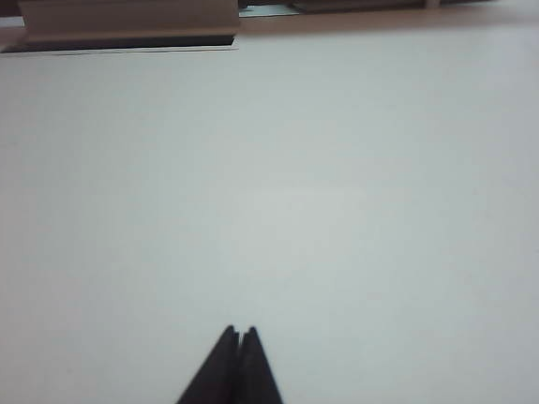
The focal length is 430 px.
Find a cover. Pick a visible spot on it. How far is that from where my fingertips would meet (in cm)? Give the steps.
Where the fingertips would meet: at (242, 344), depth ≈ 9.6 cm
Cover: at (130, 12), depth ≈ 70.6 cm
Ahead = object depth − fingertip depth = 70.6 − 9.6 = 61.0 cm
Right of the fingertips ≈ -24.0 cm
Down from the fingertips ≈ -31.1 cm
Total distance = √(ahead² + right² + down²) = √(61.0² + (-24.0)² + (-31.1)²) = 72.6 cm
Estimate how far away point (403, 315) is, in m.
0.25
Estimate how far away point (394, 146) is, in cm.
39.3
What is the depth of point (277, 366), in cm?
23.0
